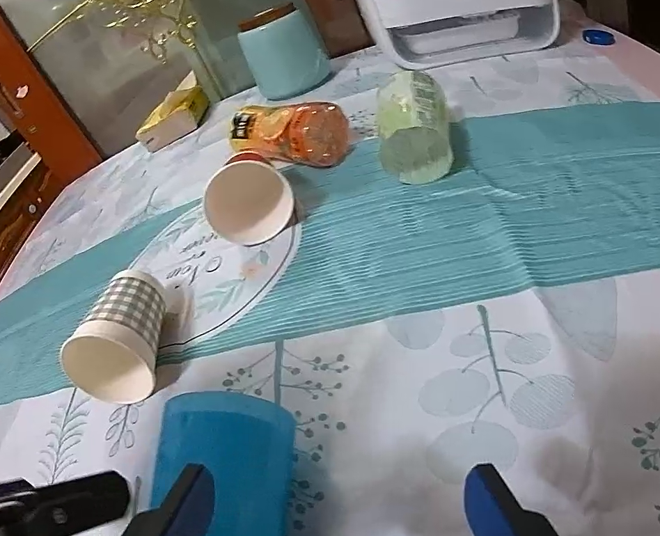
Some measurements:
The spot at pixel (612, 84) — depth, in mm? Roughly is fine. Write numbers in words. Answer: three hundred seventy-eight millimetres
Quick sanity check: the spot at pixel (322, 293) more than 100 millimetres out from the camera? Answer: yes
how far away is the spot at pixel (350, 205) from the camera in this shot
(Unit: mm) Roughly is fine. Write numbers in words. Answer: three hundred fifty millimetres
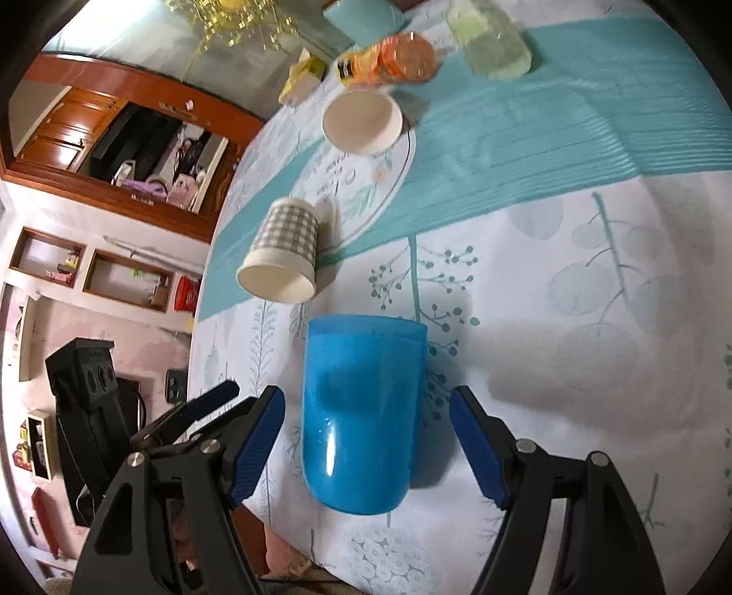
The spot at pixel (357, 256) — depth, in mm? Roughly is fine. Write numbers in words. Answer: two hundred twenty-five millimetres
Quick sanity check: the spot at pixel (458, 486) more than 200 millimetres out from the camera? Answer: no
how far away is the spot at pixel (420, 256) from the camera in this shot
(Unit: mm) Roughly is fine. Write numbers in words. Answer: one hundred eighty-two millimetres
